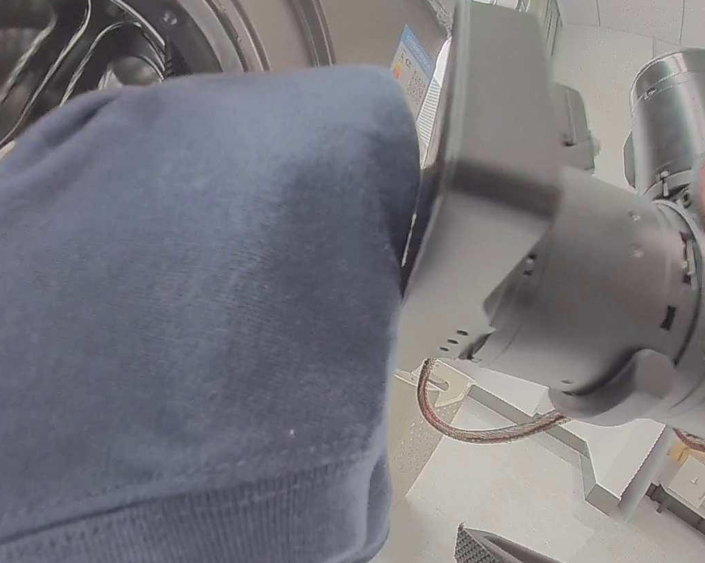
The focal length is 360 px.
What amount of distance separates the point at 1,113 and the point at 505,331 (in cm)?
48.6

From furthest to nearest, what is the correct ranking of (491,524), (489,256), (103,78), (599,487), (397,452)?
(599,487) > (491,524) > (397,452) > (103,78) > (489,256)

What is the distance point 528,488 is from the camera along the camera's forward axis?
1194mm

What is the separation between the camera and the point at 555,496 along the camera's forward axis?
1.22m

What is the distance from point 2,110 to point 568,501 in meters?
1.95

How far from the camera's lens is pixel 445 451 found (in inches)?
48.51

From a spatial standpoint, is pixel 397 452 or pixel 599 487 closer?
pixel 397 452

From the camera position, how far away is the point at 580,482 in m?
1.52

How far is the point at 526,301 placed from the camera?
0.07m

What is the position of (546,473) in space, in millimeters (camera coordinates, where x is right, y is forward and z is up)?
(956, 1450, -845)

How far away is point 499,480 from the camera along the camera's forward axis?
1159mm

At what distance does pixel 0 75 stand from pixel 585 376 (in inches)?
20.93

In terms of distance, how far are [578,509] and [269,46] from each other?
5.755ft

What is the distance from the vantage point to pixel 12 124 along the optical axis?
0.27 metres

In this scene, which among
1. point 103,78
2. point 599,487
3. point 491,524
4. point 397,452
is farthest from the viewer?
point 599,487

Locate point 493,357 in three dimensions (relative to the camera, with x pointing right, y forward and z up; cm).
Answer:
(3.4, 8.3, -1.7)

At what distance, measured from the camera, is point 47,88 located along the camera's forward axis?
0.29m

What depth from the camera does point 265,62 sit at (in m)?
0.22

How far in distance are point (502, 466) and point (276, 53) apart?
1.56 m

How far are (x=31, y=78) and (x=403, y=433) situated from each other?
0.74 m

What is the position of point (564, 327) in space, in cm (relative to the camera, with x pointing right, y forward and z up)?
(4.4, 7.0, -0.8)

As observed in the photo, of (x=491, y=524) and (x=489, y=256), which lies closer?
(x=489, y=256)
